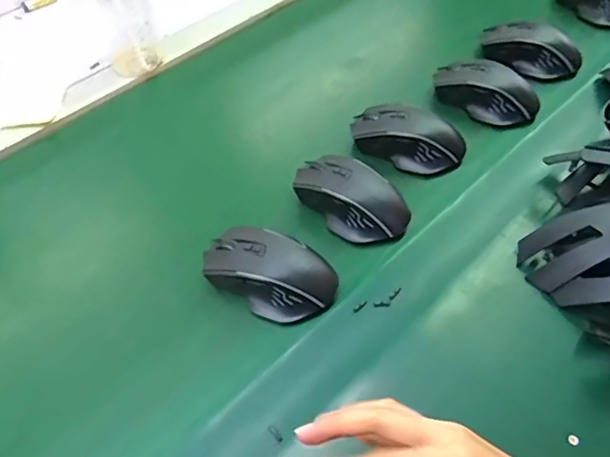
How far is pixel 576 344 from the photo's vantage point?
422 mm

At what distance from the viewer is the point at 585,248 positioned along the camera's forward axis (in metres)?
0.428

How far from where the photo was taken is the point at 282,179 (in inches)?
27.46

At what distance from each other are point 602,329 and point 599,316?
0.049 feet

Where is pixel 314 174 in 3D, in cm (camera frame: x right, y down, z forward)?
(0.9, -5.1, 51.5)

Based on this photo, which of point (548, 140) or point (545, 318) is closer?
point (545, 318)

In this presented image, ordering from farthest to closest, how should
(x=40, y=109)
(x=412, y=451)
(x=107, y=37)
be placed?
1. (x=107, y=37)
2. (x=40, y=109)
3. (x=412, y=451)

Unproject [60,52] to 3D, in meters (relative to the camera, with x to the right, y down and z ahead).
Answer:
(-0.326, -0.235, 0.722)

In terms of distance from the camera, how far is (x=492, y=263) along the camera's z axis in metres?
0.478

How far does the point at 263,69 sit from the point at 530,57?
1.071 feet

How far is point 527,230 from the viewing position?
0.484 meters

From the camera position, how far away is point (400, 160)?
1.822 feet

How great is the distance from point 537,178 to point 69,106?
1.721ft

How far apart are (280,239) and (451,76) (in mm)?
294

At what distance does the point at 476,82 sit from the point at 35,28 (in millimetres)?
604

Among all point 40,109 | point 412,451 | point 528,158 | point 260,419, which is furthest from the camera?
point 40,109

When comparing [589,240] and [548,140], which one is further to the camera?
[548,140]

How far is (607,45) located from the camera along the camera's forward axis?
27.15 inches

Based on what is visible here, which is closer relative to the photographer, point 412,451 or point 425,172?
point 412,451

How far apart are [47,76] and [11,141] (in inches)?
4.66

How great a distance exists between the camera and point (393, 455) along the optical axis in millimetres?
285

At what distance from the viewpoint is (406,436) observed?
0.304m

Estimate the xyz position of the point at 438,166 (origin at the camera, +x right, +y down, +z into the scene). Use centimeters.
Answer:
(13.5, -6.3, 55.0)
